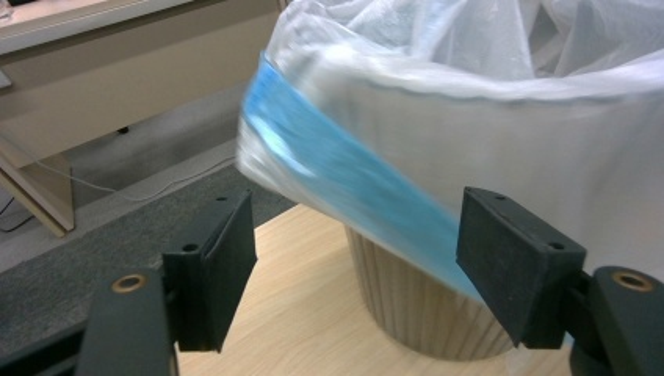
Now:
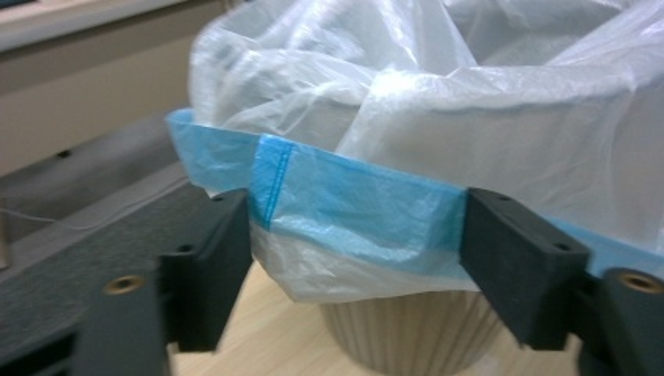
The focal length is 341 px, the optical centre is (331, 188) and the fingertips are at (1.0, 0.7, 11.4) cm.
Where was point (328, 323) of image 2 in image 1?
[365, 300]
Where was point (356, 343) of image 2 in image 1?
[392, 321]
